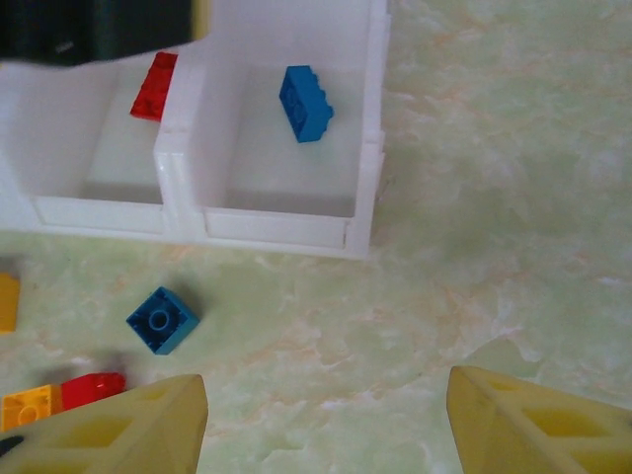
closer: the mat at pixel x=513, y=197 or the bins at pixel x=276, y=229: the bins
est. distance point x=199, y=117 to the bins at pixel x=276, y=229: 3.4 inches
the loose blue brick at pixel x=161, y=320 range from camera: 10.2 inches
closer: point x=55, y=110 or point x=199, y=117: point x=199, y=117
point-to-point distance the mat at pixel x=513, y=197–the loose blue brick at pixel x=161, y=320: 10.5 inches
